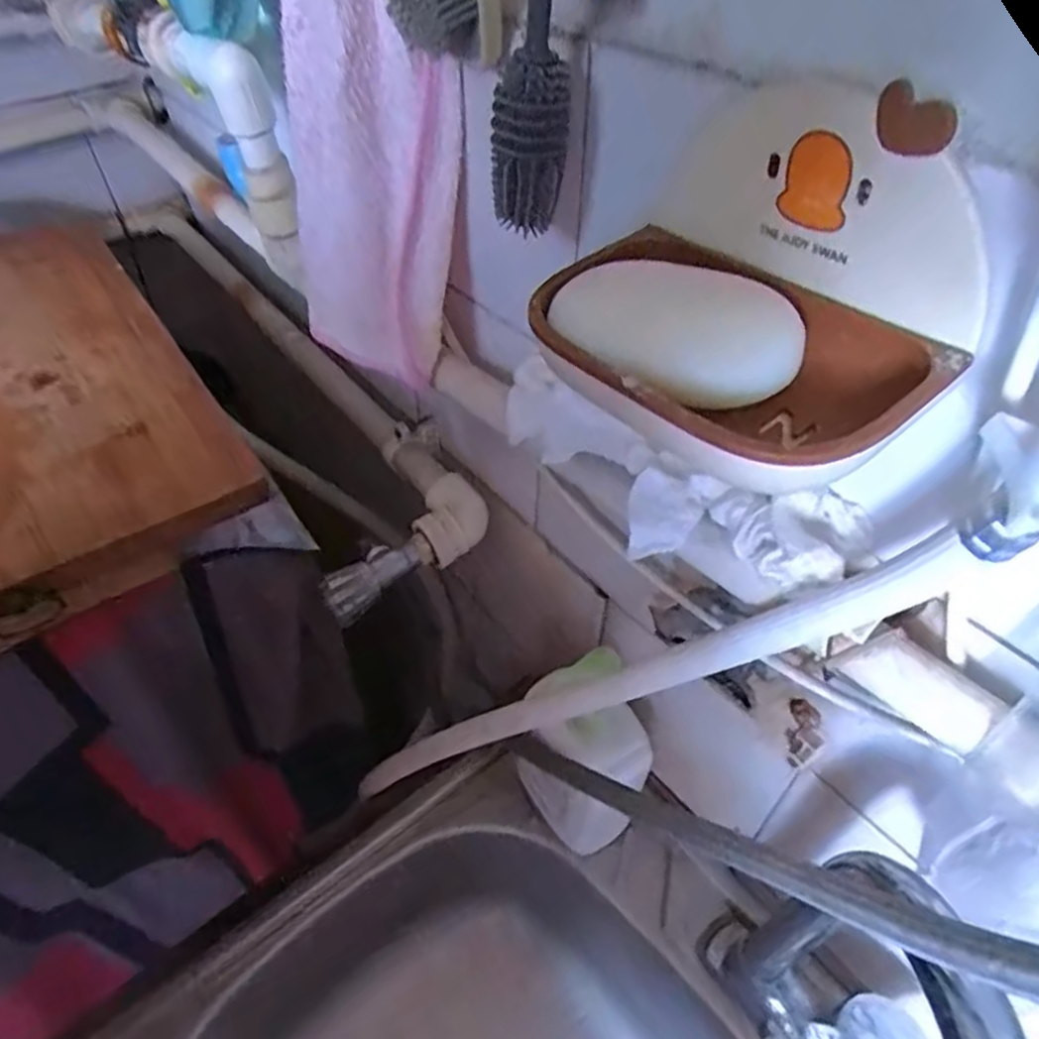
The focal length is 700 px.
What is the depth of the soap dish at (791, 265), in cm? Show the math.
Edge pixels: (624, 423), (952, 104)
True span ≈ 14.9 cm
Span in the image = √((952 - 624)² + (423 - 104)²) = 458 px
Distance from the camera = focal length × true span / span in the image = 700 × 14.9 / 458 = 22.8 cm
